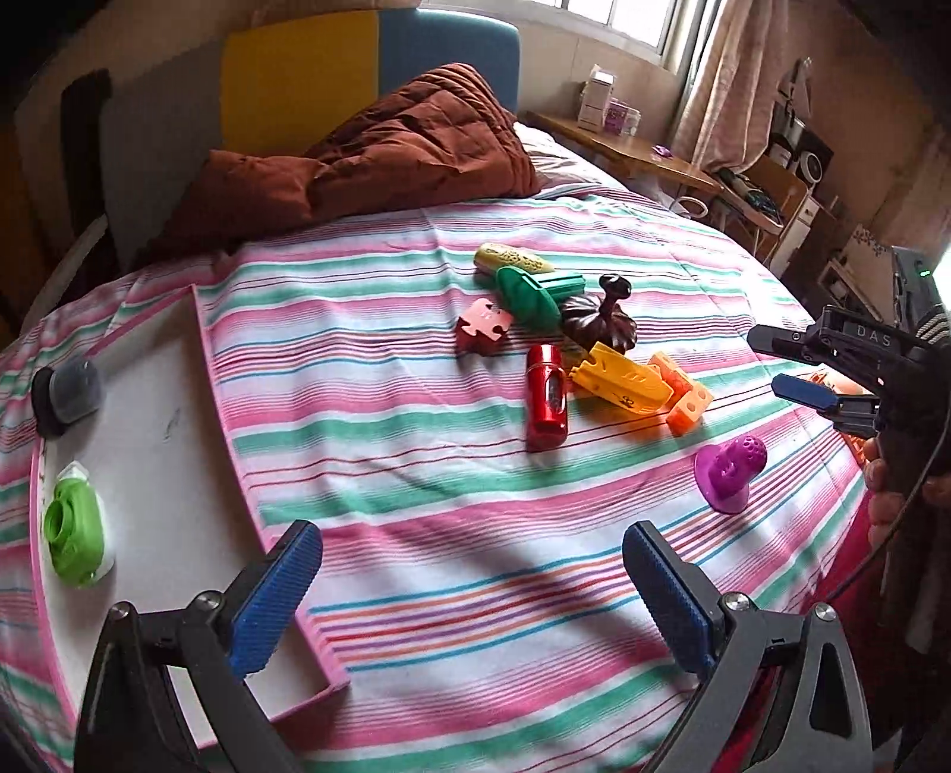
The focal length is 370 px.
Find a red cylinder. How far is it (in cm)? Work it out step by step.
Pixel: (547, 396)
Edge pixels: (526, 397), (566, 397)
Span in pixels = 566 - 526 = 40 px
Real span ≈ 2.5 cm
Depth = focal length * real span / span in pixels = 370 * 2.5 / 40 = 23.1 cm
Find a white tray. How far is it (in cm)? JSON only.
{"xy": [173, 451], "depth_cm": 17.3}
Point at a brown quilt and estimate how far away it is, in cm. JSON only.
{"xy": [380, 158], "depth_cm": 32.0}
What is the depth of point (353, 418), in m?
0.208
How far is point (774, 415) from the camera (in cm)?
27.1
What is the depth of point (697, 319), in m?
0.339
